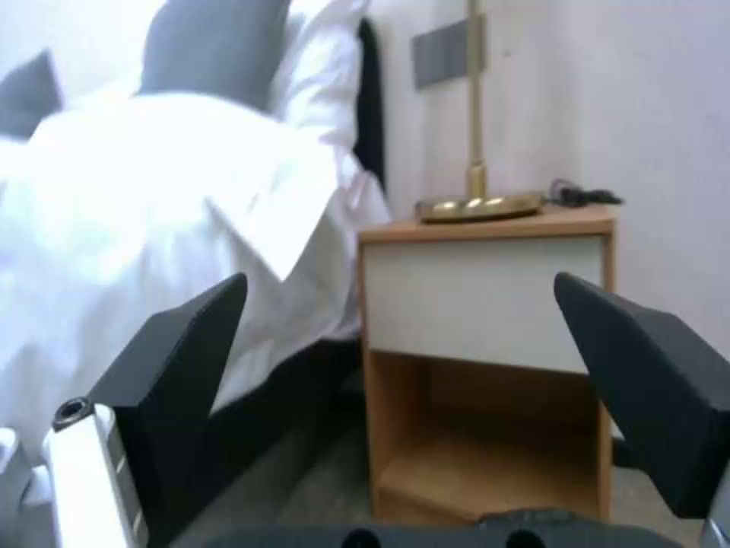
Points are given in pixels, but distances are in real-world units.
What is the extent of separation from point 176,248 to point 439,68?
2.302 ft

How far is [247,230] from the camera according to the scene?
16.52 inches

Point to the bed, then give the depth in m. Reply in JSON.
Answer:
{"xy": [153, 198], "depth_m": 0.396}

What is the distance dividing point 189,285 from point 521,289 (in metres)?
0.438

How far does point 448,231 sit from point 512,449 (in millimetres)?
409

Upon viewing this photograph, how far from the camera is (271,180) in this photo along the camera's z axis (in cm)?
42.8

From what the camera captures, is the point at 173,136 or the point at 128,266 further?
the point at 173,136

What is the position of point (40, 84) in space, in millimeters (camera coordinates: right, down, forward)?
(-955, -423, 1082)

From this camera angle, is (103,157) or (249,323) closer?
(103,157)

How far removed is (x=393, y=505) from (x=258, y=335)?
1.355ft

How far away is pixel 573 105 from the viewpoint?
75.5 centimetres

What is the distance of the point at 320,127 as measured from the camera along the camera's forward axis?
0.807 metres

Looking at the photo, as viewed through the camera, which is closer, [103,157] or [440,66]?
[103,157]

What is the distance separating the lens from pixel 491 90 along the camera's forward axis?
2.718ft

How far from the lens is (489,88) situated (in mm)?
831

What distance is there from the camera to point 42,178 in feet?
1.062

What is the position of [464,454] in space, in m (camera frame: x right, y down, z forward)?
(0.203, 0.274, 0.771)

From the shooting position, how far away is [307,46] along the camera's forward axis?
2.677 ft
